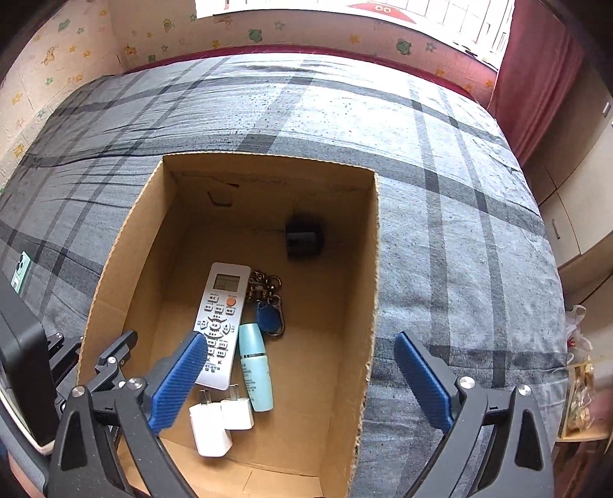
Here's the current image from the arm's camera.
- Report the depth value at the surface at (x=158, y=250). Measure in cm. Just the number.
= 22.5
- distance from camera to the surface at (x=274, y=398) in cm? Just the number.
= 21.2
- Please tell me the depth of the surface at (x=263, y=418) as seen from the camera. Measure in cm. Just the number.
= 20.2
